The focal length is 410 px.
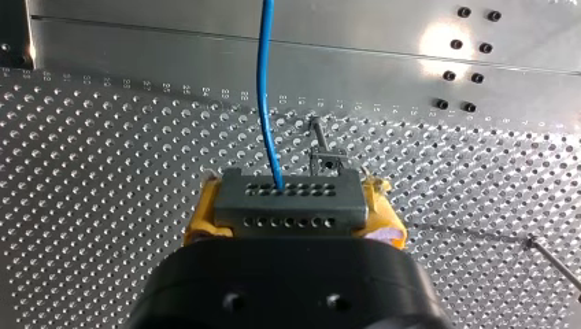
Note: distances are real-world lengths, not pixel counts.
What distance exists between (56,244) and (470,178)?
51.1 centimetres

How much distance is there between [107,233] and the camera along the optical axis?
1.680 feet

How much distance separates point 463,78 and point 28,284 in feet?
1.938

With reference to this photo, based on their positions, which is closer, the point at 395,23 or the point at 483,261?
the point at 395,23

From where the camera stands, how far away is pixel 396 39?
42.9cm

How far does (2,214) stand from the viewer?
502 mm

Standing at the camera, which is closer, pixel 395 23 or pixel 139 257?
pixel 395 23

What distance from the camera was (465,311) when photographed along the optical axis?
0.556 metres

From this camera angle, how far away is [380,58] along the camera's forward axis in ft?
1.430

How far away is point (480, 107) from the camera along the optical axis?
17.89 inches

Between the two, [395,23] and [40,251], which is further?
[40,251]

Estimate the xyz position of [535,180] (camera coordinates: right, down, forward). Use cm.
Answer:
(28.5, 0.5, 48.6)

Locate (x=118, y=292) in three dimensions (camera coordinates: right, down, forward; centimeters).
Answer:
(-22.8, 15.3, 54.4)

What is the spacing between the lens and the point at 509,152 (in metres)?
0.473

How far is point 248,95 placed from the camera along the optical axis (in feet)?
1.478

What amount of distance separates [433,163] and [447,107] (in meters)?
0.066

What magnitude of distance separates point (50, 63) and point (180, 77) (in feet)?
0.446

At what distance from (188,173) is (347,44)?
0.230m

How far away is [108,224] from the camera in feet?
1.664

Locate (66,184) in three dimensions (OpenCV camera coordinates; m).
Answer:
(-0.265, 0.010, 0.487)

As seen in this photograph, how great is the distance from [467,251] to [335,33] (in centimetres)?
31.5
